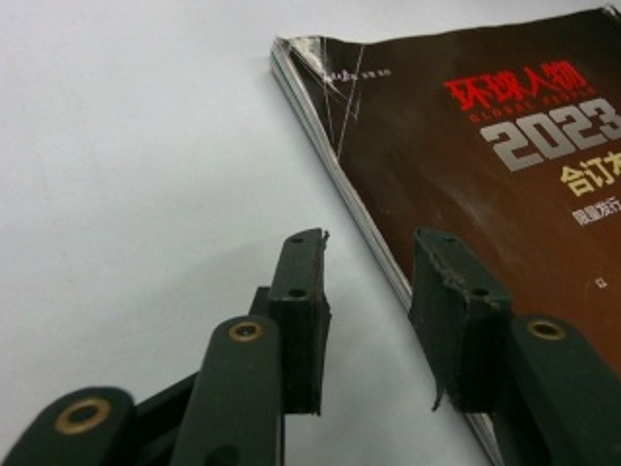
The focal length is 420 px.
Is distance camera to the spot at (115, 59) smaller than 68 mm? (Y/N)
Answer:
N
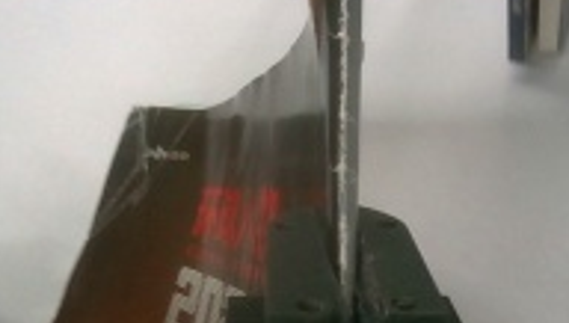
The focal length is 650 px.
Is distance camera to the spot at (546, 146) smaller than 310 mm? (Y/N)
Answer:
Y
